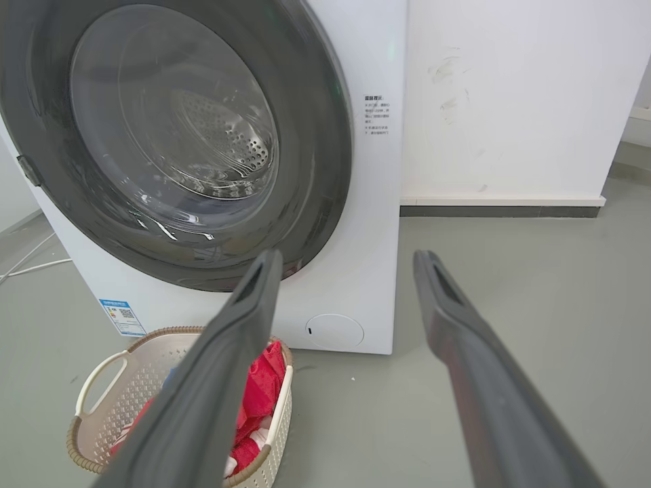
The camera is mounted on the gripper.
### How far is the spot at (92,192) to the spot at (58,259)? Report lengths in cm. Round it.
79 centimetres

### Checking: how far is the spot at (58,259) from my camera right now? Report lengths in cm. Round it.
111 centimetres

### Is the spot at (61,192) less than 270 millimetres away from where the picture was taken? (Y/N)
N

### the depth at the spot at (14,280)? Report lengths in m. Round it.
1.05 metres

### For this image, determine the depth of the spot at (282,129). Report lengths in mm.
400 millimetres

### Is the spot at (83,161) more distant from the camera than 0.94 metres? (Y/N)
N

